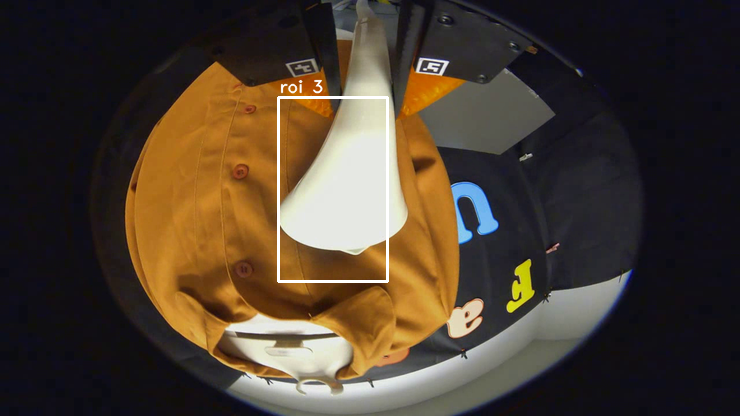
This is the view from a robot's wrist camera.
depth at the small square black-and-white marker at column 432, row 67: 0.060 metres.
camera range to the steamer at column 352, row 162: 0.119 metres.
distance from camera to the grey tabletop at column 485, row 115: 0.371 metres.
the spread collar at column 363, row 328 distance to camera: 0.126 metres.
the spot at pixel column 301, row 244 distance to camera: 0.156 metres.
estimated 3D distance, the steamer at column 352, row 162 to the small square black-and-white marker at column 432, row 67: 0.081 metres.
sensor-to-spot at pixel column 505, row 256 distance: 0.764 metres.
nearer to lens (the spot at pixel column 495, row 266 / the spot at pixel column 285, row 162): The spot at pixel column 285, row 162.
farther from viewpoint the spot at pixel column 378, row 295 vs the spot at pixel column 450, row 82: The spot at pixel column 378, row 295.
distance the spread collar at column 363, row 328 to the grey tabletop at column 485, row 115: 0.548 metres.
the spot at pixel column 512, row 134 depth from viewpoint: 0.452 metres.
